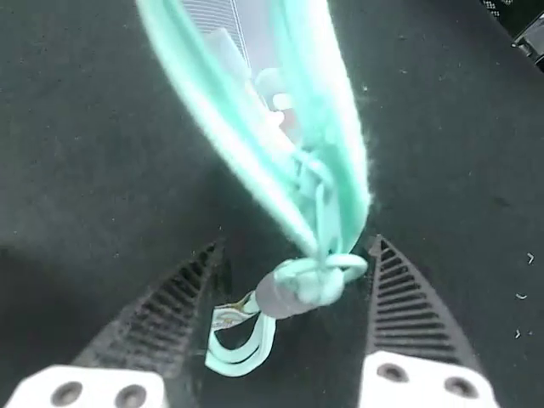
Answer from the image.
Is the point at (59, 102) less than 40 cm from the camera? yep
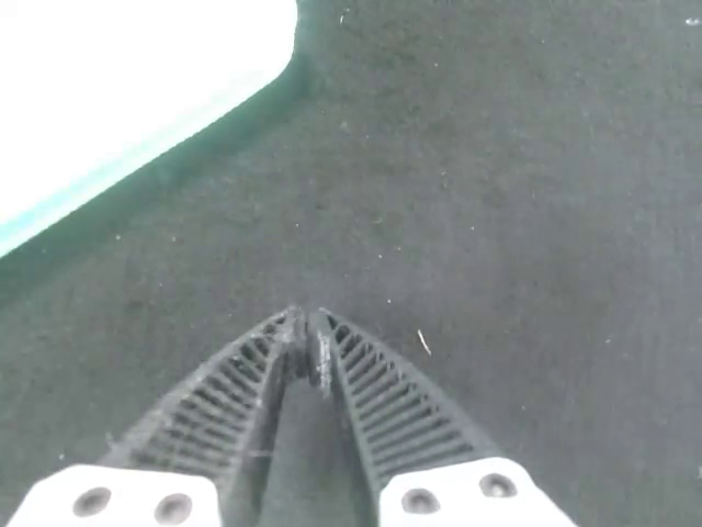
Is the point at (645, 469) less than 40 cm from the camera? yep
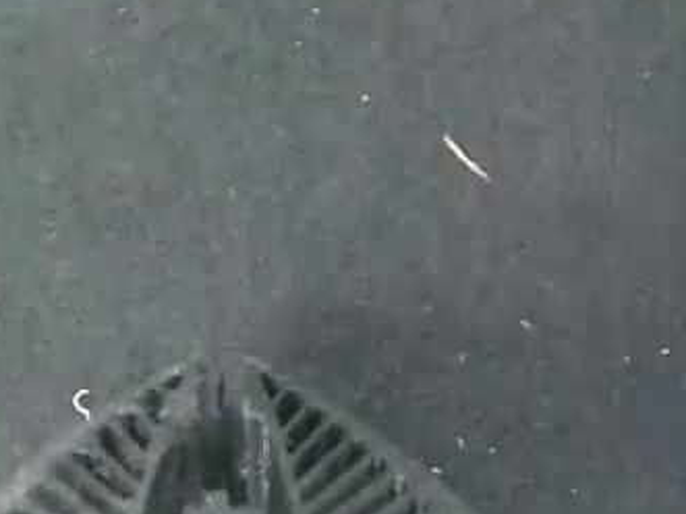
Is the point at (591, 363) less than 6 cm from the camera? nope
